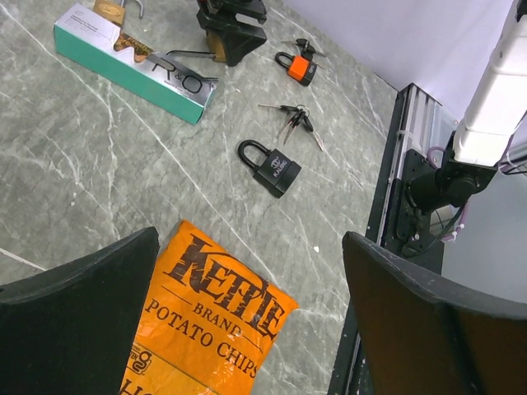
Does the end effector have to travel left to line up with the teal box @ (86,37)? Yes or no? yes
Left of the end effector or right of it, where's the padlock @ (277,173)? right
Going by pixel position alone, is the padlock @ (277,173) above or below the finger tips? above
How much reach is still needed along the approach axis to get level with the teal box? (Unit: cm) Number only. 29.3
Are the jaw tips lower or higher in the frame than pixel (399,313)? higher
